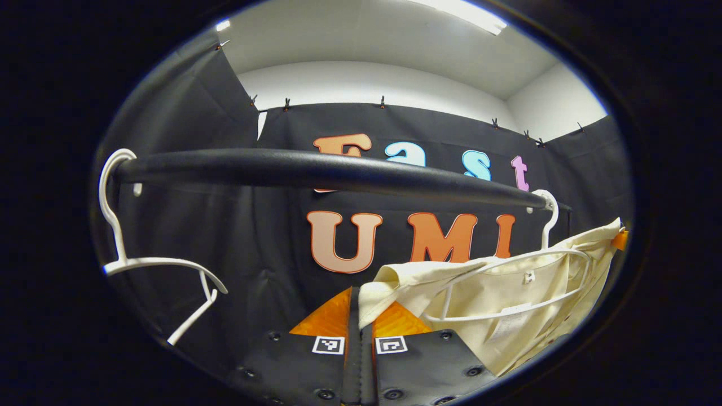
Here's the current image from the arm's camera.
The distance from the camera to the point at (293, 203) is 0.794 m.
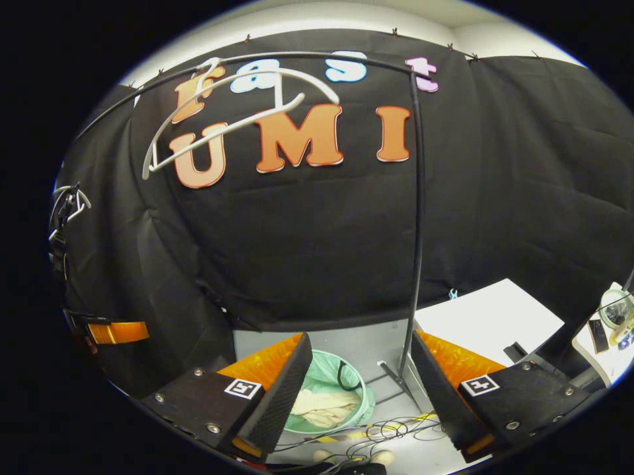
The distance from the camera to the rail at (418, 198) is 0.419 m.
